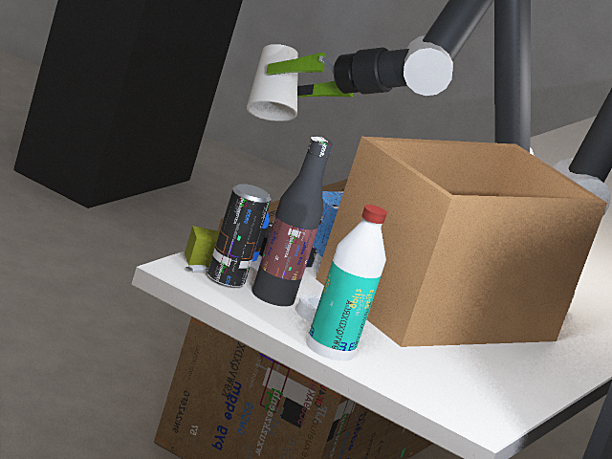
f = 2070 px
range the bottle at x=349, y=289 to the cup at x=274, y=88 ... 2.1 ft
range the point at x=11, y=121 to the cube at x=201, y=246 ... 9.7 ft
range the point at x=183, y=93 to the point at x=538, y=221 ... 8.8 ft
range the point at x=391, y=305 to the point at x=427, y=247 ... 0.3 ft
